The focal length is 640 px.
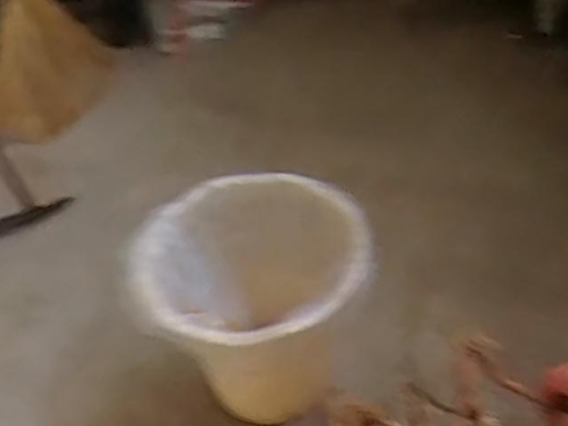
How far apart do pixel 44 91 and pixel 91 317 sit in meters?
0.693

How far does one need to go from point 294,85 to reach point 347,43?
24.4 cm

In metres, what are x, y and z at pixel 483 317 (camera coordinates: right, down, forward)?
(0.390, 0.204, 1.247)

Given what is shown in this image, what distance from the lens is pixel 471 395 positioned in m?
0.921

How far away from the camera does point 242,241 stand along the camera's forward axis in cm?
90.4

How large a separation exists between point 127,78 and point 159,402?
106.2cm

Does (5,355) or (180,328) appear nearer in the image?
(180,328)

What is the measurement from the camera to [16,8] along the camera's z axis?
146.4 centimetres

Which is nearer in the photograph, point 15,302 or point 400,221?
point 15,302

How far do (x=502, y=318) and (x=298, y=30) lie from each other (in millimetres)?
874

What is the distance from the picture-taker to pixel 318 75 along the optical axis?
1684mm

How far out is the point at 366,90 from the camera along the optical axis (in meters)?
1.614

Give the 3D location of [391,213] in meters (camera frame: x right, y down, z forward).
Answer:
(0.274, 0.000, 1.623)

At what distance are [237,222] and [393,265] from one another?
35.42 inches

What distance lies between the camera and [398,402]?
911 millimetres

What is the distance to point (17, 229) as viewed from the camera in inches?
50.96

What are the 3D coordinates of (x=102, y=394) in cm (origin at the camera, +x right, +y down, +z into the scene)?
(-27.3, 27.3, 96.6)

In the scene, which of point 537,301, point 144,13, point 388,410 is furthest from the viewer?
point 144,13

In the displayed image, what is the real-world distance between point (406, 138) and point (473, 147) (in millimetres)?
180

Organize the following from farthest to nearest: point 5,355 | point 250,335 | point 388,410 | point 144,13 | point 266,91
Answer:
point 266,91, point 144,13, point 5,355, point 388,410, point 250,335

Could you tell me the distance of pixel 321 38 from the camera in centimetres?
158.2

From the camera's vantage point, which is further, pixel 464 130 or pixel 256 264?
pixel 464 130

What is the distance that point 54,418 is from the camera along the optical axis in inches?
37.70
